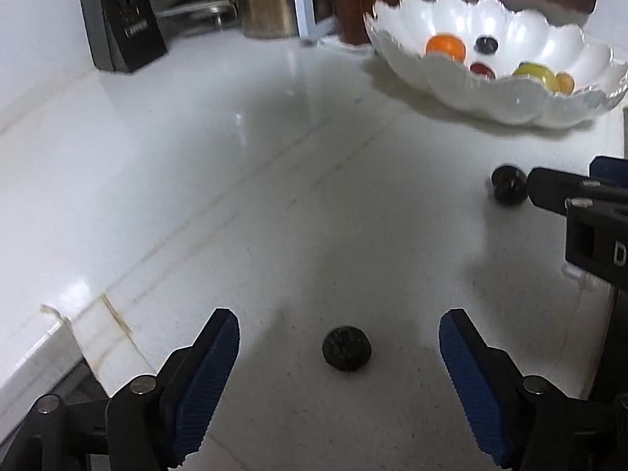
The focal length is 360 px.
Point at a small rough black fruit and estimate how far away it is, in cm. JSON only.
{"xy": [347, 349], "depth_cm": 15.5}
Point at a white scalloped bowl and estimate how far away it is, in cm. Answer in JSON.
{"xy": [545, 44], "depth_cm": 36.7}
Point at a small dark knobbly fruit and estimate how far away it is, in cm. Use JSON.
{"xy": [487, 44], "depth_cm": 38.1}
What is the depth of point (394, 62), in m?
0.289
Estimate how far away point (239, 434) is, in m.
0.140
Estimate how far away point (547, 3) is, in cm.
35.7
